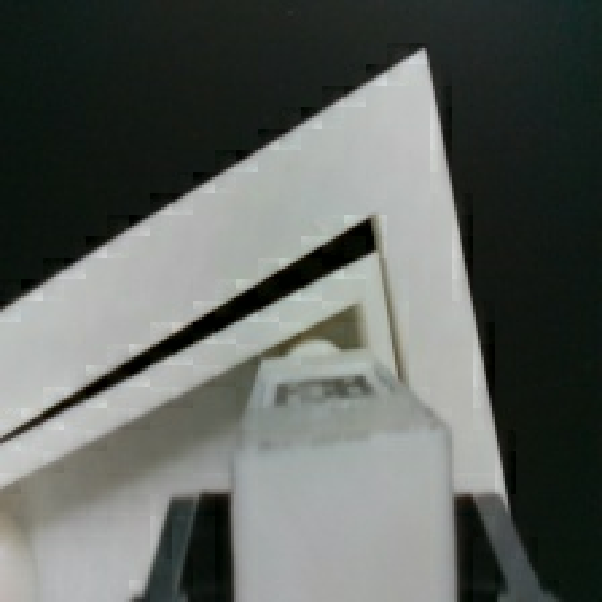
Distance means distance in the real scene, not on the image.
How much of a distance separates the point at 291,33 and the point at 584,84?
0.312ft

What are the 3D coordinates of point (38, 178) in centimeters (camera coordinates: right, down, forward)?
(-9.3, -2.3, 14.9)

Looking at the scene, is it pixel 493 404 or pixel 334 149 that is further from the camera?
pixel 493 404

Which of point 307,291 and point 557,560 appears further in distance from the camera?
point 557,560

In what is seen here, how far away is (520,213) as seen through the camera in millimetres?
140

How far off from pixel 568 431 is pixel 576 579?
3.0 centimetres

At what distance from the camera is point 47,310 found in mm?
122

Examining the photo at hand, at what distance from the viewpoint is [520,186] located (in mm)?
140

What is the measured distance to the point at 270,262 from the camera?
118mm

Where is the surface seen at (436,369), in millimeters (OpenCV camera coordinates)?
(36, 11, 117)

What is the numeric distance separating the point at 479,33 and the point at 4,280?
171mm

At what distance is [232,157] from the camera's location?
145mm

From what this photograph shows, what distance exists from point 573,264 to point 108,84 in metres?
0.160

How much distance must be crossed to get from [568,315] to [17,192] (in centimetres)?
19.0

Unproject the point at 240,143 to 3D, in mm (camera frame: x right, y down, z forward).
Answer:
(-22, -29, 144)

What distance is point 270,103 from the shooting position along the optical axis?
0.470 ft

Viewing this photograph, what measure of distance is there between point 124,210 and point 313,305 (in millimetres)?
74

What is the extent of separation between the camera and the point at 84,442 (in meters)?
0.123

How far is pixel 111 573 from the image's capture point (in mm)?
127

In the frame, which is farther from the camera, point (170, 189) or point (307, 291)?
point (170, 189)

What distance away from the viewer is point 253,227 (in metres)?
0.117
